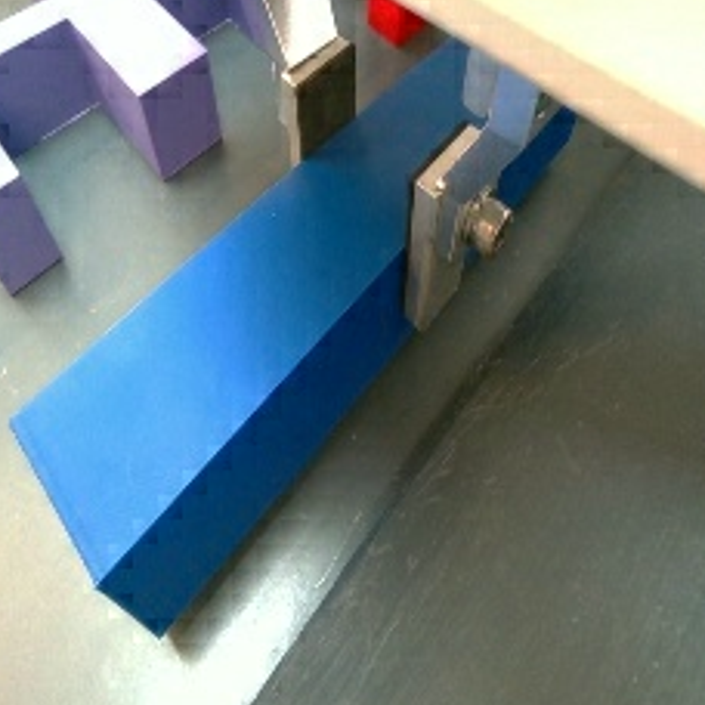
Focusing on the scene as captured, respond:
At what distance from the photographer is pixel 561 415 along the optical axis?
0.119 metres

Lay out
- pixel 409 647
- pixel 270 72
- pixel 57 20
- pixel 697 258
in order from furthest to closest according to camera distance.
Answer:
pixel 270 72
pixel 57 20
pixel 697 258
pixel 409 647

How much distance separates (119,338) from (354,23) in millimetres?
191

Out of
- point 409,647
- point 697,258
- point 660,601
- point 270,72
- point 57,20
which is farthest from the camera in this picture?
point 270,72

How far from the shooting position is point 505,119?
3.98 inches

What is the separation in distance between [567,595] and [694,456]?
32 mm

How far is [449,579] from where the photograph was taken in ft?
0.343

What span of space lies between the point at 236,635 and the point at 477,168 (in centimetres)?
10.7

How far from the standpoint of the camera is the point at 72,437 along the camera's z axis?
9.7 cm

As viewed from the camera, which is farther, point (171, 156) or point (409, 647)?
point (171, 156)

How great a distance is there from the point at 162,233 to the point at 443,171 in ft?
0.398

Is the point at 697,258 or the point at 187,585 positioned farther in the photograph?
the point at 697,258

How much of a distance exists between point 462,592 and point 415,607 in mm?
11

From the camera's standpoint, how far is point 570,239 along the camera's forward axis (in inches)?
7.42

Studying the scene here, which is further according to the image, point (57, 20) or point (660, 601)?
point (57, 20)

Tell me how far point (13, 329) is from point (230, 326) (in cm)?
10.5

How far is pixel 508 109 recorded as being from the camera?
9.9 cm

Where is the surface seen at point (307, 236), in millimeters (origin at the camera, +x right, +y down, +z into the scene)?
(-11, -22, 121)

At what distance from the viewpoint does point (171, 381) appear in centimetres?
10.2

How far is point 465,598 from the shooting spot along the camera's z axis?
100 mm

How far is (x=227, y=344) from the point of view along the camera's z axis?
10.6cm

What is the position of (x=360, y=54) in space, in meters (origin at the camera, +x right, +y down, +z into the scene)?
(0.004, -0.109, 0.232)

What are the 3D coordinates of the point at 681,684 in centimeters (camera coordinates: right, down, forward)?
(4.7, 3.6, 7.0)
